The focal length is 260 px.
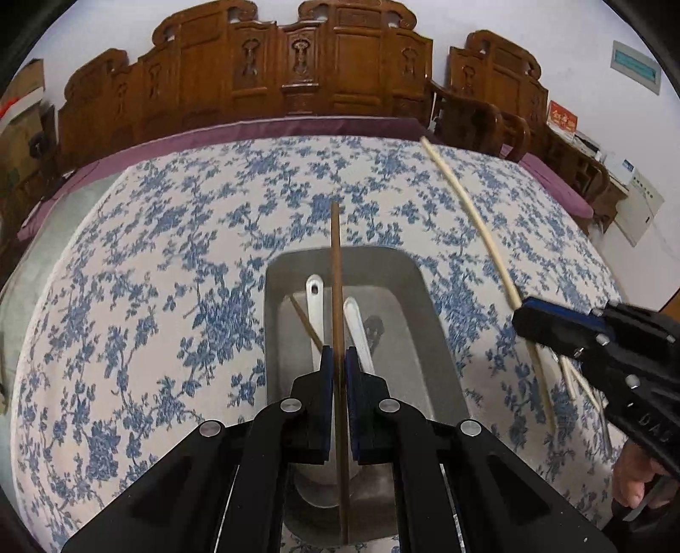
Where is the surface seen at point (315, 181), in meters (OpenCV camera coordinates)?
(-0.037, -0.166, 0.378)

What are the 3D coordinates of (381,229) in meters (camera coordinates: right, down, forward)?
(0.052, -0.074, 0.316)

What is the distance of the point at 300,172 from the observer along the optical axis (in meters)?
0.394

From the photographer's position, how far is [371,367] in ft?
0.643

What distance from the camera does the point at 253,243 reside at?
0.287 metres

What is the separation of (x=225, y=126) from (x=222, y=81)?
0.241m

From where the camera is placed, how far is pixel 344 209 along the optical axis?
33.5 cm

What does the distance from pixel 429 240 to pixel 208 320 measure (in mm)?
267

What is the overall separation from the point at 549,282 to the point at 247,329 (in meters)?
0.394

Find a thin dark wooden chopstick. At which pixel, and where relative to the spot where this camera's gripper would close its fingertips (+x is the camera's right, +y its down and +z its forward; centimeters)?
(337,272), offset (-0.1, -4.4, 2.2)

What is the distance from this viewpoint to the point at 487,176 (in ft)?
1.527

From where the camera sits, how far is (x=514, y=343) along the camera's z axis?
8.95 inches

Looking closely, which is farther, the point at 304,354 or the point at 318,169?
the point at 318,169

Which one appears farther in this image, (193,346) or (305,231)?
(305,231)

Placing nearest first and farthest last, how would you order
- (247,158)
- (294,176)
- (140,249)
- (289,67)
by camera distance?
(140,249), (294,176), (247,158), (289,67)

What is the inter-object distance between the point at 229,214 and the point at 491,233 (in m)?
0.376

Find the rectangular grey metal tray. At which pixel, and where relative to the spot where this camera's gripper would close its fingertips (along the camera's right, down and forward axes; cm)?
(419,281), offset (6.5, -4.1, 7.6)

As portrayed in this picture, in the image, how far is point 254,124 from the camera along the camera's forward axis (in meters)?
0.856

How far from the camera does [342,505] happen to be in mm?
94
